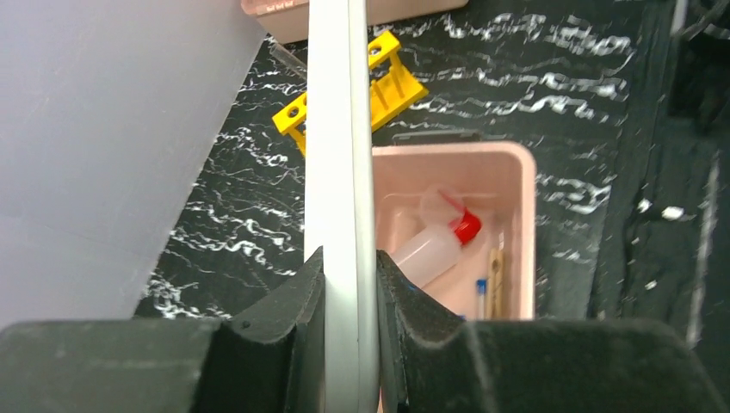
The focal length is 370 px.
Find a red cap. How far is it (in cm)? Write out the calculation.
Position in the image: (467, 227)
Opposite edges: (457, 238), (475, 216)
Size in the image = sqrt((475 - 457)^2 + (238 - 216)^2) = 28 px
Actual size ≈ 3.6 cm
Depth = focal length * actual size / size in the image = 370 * 3.6 / 28 = 47.6 cm
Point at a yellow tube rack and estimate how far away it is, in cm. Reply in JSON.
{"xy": [396, 89], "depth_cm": 62.3}
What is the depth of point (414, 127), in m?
0.604
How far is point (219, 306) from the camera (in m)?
0.630
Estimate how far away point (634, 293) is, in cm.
41.8
